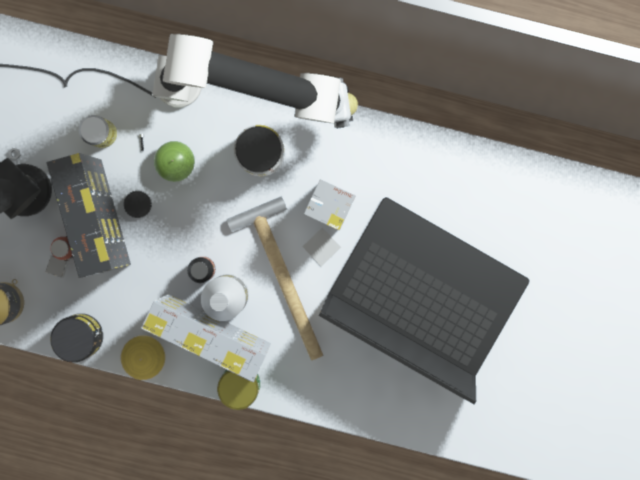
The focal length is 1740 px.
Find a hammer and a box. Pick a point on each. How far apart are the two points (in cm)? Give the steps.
Hammer: pixel (278, 266), depth ≈ 316.5 cm
Box: pixel (329, 204), depth ≈ 298.7 cm
Difference in the image plane ≈ 14.3 cm
Depth difference = 316.5 - 298.7 = 17.8 cm
Total distance = √(difference in the image plane² + depth difference²) = √(14.3² + 17.8²) = 22.8 cm
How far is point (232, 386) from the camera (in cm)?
308.3
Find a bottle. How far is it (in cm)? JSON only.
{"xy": [61, 248], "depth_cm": 307.8}
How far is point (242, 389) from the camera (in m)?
3.083
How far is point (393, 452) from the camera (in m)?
4.114
